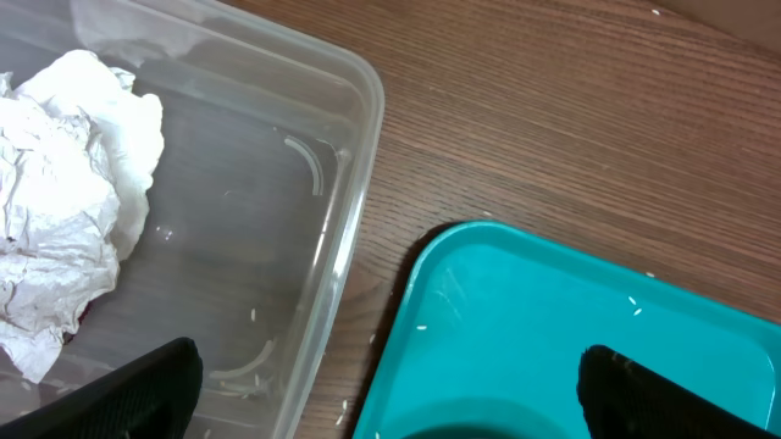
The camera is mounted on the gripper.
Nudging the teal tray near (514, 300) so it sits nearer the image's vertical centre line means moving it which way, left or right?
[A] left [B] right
A
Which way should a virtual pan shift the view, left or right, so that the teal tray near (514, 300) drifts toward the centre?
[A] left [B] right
B
